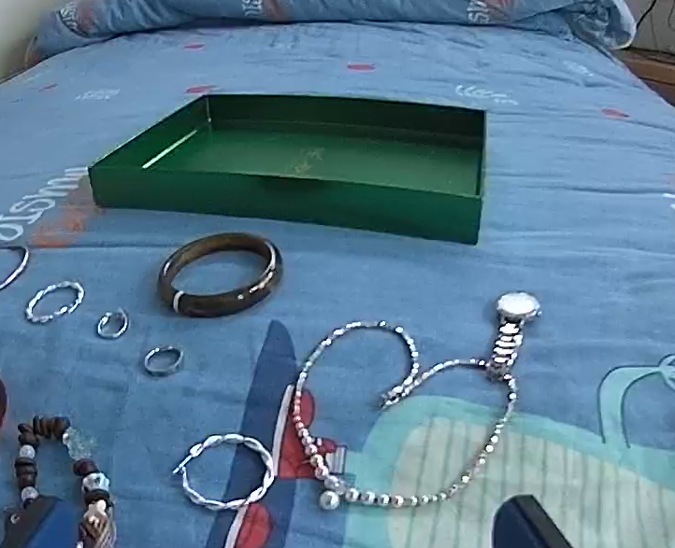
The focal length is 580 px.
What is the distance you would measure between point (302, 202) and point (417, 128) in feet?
0.725

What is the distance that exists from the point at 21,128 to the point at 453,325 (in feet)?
2.279

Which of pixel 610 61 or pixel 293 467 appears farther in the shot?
pixel 610 61

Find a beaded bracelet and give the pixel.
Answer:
(71,467)

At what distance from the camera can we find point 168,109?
0.685 meters

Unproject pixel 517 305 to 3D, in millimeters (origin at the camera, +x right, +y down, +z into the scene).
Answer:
(102, 16, 313)

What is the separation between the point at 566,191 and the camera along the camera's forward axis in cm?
45.8

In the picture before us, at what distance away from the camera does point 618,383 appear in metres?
0.263

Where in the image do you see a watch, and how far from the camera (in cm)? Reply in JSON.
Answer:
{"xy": [515, 317], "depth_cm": 30.5}

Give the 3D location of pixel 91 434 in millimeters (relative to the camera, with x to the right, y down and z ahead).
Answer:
(-116, 75, 246)

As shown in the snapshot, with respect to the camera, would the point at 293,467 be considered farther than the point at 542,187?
No

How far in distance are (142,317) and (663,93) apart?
163.0cm

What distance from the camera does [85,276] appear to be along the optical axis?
0.357 meters

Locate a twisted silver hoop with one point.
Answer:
(227, 471)

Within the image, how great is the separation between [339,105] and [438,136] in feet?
0.340

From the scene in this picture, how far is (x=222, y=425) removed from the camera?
9.77 inches

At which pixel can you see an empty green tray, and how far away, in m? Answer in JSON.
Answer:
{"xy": [295, 205], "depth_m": 0.396}

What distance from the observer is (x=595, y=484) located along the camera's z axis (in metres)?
0.217

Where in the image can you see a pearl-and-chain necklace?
[389,429]

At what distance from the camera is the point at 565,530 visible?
0.660 ft

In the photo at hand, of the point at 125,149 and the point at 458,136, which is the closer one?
the point at 125,149

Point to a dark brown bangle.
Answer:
(221,275)

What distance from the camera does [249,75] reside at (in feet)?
2.745
